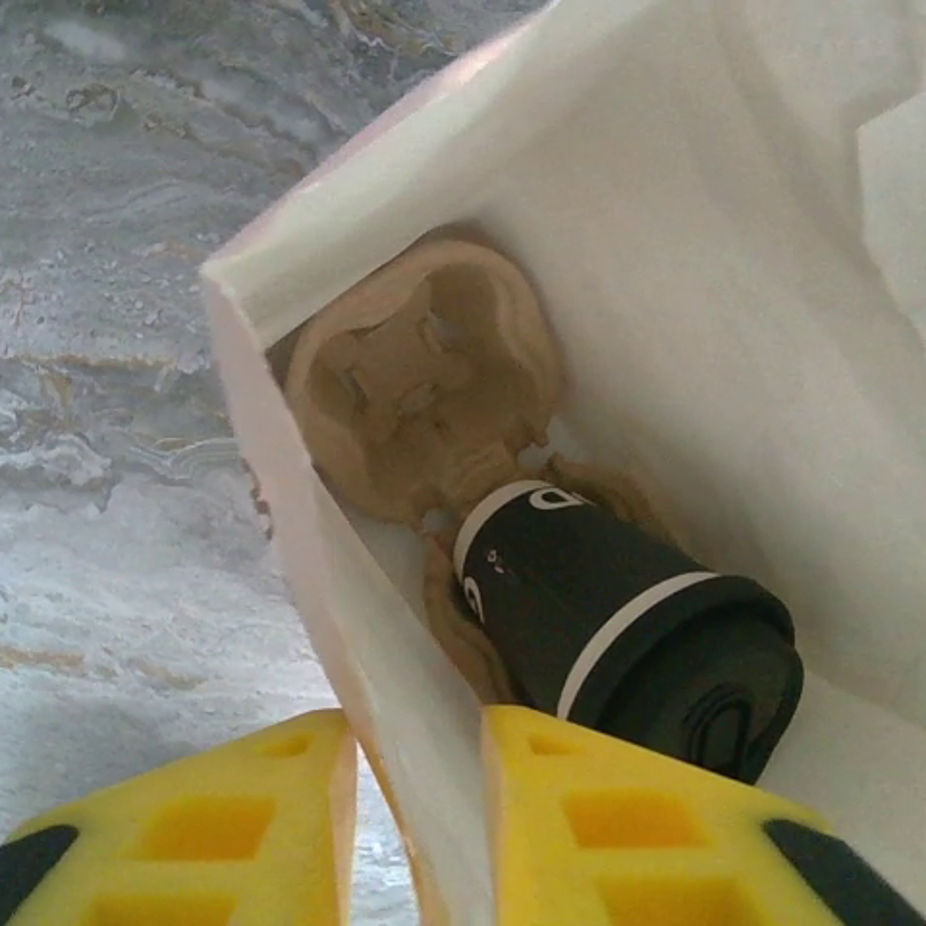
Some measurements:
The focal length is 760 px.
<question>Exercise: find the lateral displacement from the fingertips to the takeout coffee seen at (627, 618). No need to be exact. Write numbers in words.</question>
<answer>right: six centimetres</answer>
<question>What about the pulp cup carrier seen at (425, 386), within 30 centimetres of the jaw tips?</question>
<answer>yes</answer>
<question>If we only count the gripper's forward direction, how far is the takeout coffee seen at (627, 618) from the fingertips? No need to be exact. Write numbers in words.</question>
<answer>twelve centimetres</answer>
